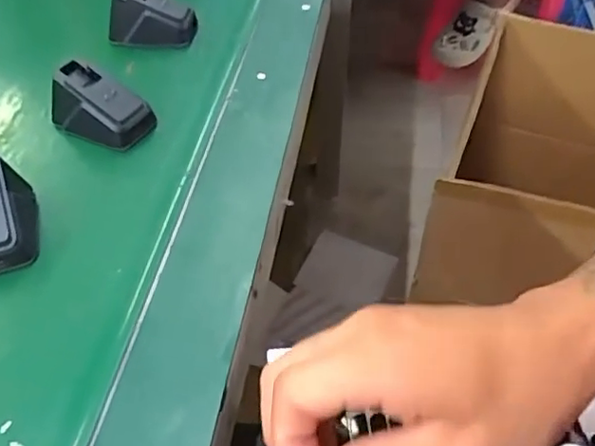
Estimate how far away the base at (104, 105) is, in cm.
41.6
